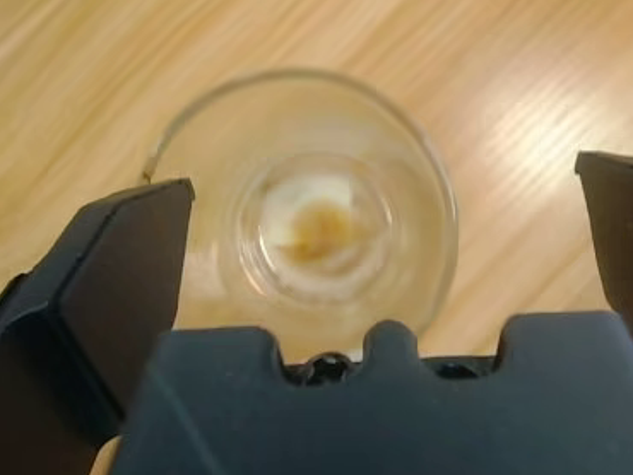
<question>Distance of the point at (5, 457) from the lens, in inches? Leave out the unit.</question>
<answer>2.9</answer>
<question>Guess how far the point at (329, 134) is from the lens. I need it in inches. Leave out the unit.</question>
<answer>7.6</answer>
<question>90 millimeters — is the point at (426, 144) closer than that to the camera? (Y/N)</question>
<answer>N</answer>
